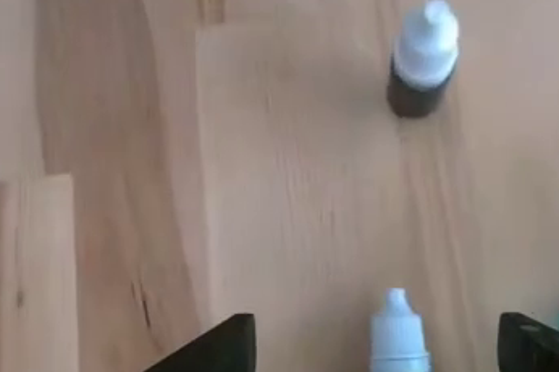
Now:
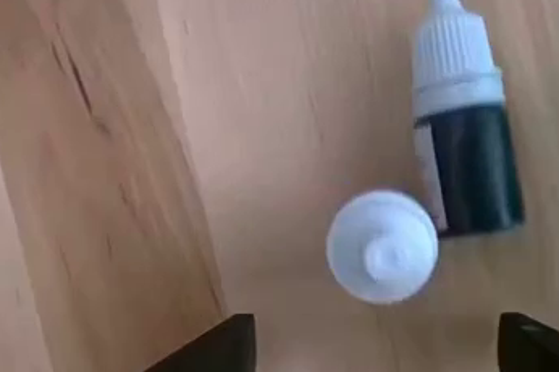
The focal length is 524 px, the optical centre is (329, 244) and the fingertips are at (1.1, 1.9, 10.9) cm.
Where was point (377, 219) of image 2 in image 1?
out of view
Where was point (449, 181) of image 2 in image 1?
out of view
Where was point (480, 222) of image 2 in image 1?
out of view
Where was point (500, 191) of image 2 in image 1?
out of view
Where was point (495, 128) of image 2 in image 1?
out of view
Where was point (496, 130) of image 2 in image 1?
out of view
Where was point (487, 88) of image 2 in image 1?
[417, 365]
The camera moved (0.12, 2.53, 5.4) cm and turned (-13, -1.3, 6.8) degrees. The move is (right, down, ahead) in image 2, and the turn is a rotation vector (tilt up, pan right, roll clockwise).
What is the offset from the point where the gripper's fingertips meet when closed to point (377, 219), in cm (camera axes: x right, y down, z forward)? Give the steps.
In image 1: out of view, so can't triangulate
Depth ≈ 7.7 cm
Right of the camera = (x − centre x) × depth ÷ focal length = (377 − 329) × 7.7 ÷ 524 = 0.7 cm
Down from the camera = (y − centre y) × depth ÷ focal length = (219 − 244) × 7.7 ÷ 524 = -0.4 cm
Offset = (right, down, depth) − fingertips = (0.7, -0.4, 7.7) − (1.1, 1.9, 10.9) = (-0.4, -2.3, -3.2) cm
Would closing now pinch that exact spot? no
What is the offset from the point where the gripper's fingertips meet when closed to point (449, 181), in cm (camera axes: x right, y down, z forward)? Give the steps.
In image 1: out of view, so can't triangulate
Depth ≈ 9.6 cm
Right of the camera = (x − centre x) × depth ÷ focal length = (449 − 329) × 9.6 ÷ 524 = 2.2 cm
Down from the camera = (y − centre y) × depth ÷ focal length = (181 − 244) × 9.6 ÷ 524 = -1.2 cm
Offset = (right, down, depth) − fingertips = (2.2, -1.2, 9.6) − (1.1, 1.9, 10.9) = (1.1, -3.1, -1.3) cm
Would closing now pinch that exact spot? no
